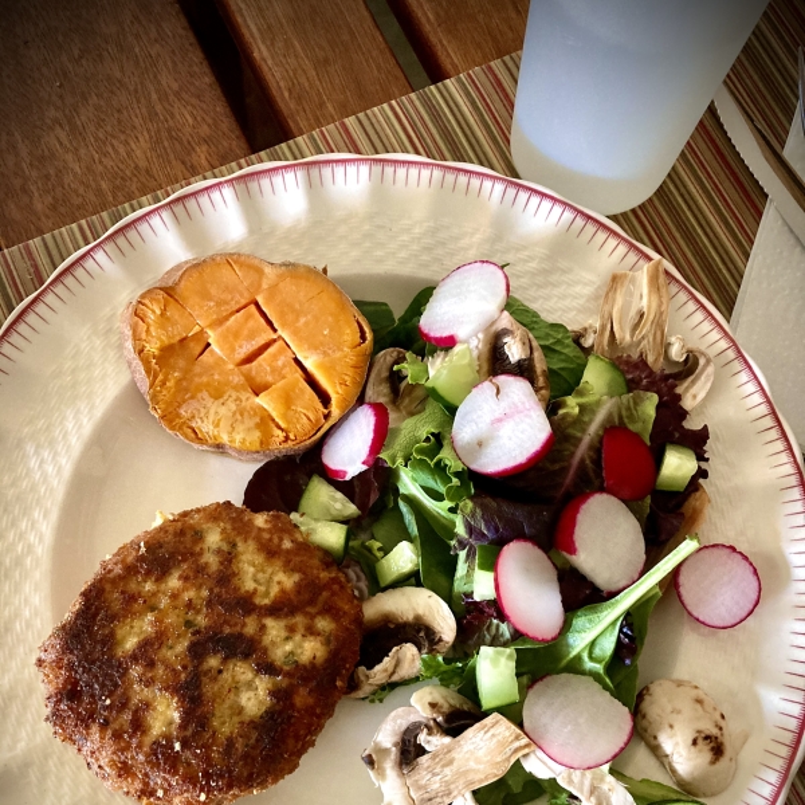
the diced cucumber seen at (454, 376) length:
0.017 m
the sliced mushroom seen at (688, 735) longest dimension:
0.034 m
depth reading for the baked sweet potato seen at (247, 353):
0.317 m
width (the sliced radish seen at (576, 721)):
0.028 m
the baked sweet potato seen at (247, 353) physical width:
0.069 m
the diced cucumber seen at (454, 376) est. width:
0.011 m
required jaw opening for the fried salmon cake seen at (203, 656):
0.081 m
